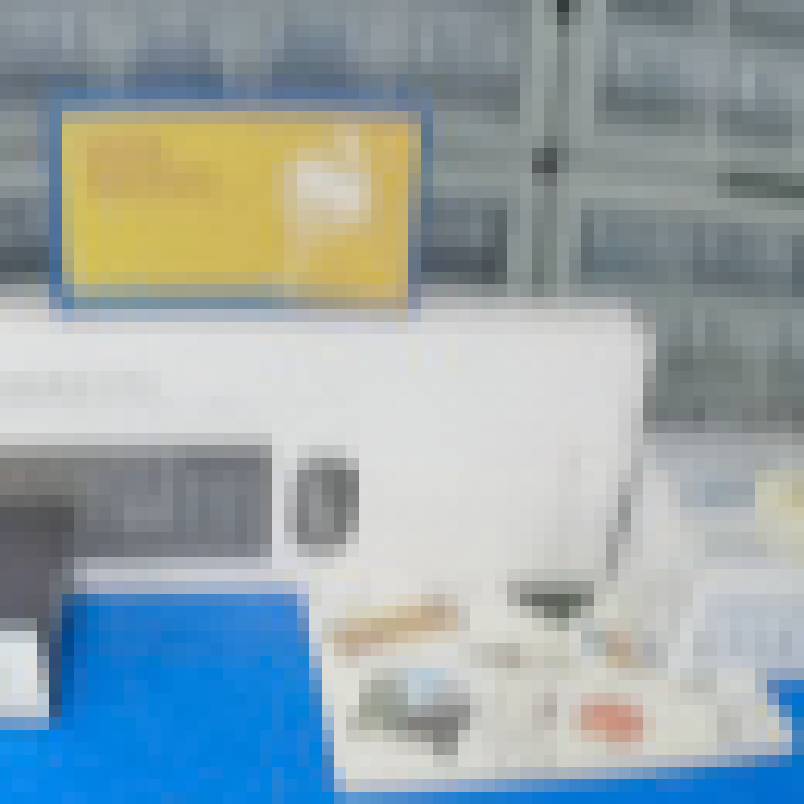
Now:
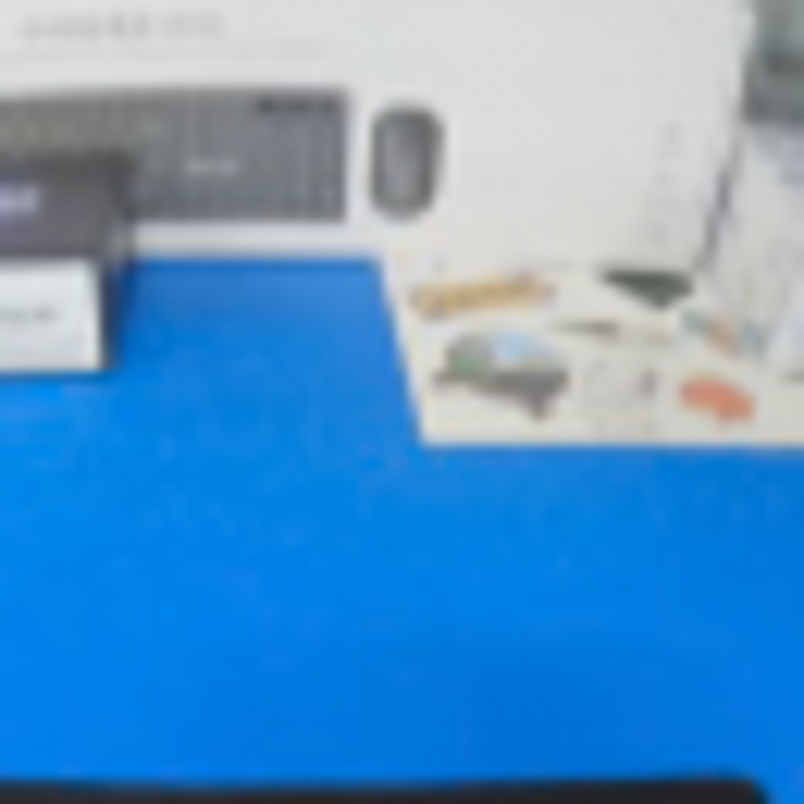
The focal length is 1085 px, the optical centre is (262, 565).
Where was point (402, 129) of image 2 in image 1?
[321, 477]
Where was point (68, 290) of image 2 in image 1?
[17, 653]
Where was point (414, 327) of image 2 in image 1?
[332, 666]
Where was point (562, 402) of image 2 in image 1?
[467, 737]
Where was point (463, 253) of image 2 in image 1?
[380, 582]
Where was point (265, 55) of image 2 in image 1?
[193, 412]
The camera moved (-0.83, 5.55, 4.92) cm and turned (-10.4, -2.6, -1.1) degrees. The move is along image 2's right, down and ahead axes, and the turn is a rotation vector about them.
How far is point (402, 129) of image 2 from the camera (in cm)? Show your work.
In image 1: (321, 477)
Lens distortion: too large to triangulate
Depth by eye ~ 43.4 cm
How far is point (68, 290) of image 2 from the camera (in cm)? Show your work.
In image 1: (17, 653)
Lens distortion: too large to triangulate
Depth by eye ~ 38.7 cm
